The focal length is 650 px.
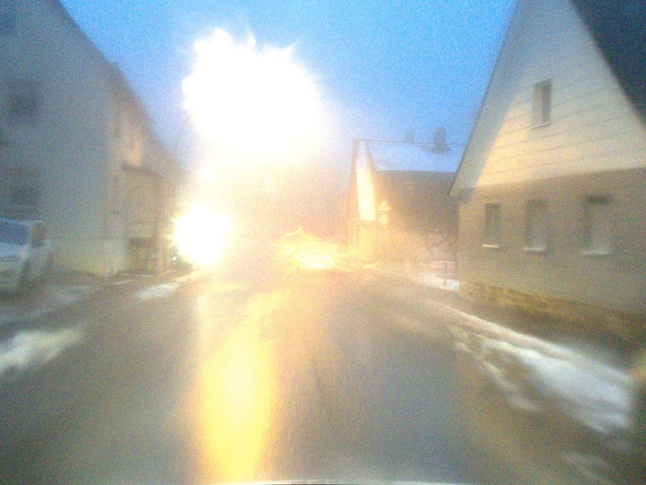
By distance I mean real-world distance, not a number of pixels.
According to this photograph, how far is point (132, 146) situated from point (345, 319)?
684 inches

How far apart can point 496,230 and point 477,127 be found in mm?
2413

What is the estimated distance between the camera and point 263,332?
35.2 feet

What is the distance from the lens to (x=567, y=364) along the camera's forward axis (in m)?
8.29

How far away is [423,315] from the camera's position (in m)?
13.9

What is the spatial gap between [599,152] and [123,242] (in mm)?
18372

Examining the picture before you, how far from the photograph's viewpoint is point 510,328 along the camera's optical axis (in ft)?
37.8

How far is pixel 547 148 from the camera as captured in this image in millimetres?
13141

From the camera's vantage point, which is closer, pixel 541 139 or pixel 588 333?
pixel 588 333

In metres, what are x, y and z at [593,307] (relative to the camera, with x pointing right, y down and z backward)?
(4.80, 1.10, -11.69)

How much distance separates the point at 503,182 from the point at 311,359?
8.22m

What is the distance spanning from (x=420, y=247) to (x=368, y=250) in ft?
9.44

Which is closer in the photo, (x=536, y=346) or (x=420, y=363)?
(x=420, y=363)

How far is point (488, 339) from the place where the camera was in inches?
407

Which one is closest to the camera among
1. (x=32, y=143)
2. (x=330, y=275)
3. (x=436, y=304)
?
(x=436, y=304)

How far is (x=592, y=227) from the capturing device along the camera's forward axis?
11906 millimetres

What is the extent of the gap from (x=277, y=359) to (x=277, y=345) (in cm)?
102

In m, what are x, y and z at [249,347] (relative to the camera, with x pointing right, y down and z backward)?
(-1.03, 1.41, -9.14)

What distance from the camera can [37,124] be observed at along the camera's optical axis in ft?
68.5

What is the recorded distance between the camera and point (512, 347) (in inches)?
379

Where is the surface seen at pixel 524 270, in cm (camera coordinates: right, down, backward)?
(429, 56, -1398)

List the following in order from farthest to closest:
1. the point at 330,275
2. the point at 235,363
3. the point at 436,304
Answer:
the point at 330,275
the point at 436,304
the point at 235,363

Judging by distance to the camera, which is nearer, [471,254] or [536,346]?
[536,346]
